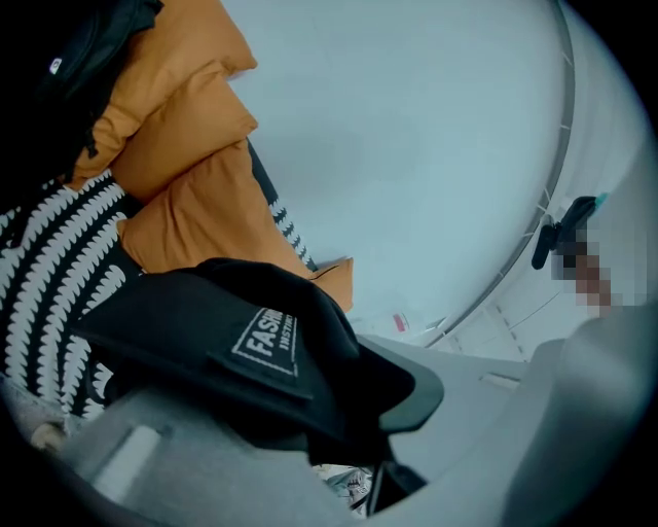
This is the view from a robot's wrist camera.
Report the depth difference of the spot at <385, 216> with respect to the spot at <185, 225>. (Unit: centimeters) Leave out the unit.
40.3
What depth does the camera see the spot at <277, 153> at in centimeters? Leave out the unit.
43.0
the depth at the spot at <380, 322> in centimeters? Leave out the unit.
145.0
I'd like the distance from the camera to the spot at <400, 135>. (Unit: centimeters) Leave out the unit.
42.7
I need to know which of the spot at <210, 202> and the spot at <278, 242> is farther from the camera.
spot at <278, 242>
